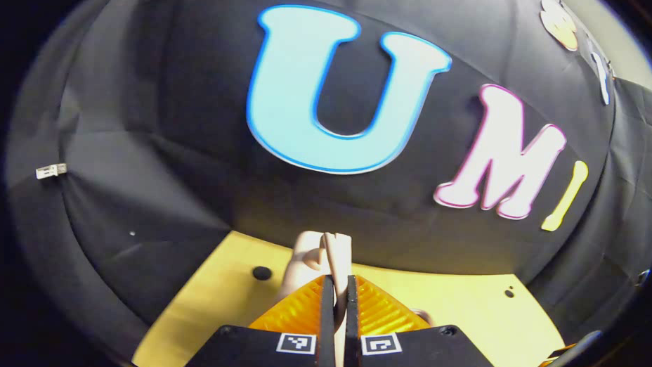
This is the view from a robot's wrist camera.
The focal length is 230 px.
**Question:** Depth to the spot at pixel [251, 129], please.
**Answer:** 38.4 cm.

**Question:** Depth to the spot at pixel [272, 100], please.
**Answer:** 34.8 cm.

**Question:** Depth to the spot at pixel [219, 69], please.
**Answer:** 32.0 cm.

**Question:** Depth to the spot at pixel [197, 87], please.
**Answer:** 34.0 cm.

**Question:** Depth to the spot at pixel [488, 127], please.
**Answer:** 35.8 cm.

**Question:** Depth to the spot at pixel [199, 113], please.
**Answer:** 37.0 cm.

